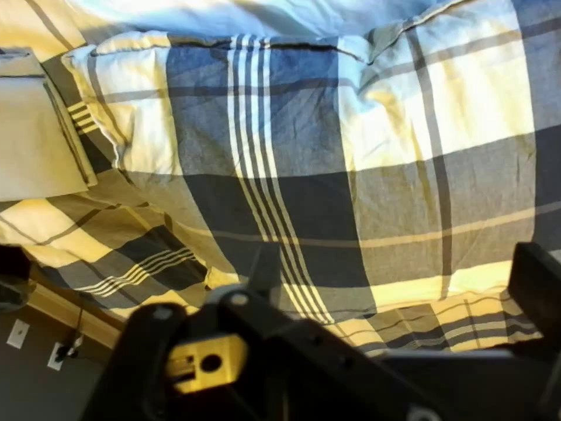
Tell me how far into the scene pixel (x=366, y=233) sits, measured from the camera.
15.1 inches

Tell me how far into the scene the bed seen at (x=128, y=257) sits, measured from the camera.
31.7 inches

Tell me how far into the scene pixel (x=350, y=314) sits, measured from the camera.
20.8 inches

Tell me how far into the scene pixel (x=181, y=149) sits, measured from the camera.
15.8 inches

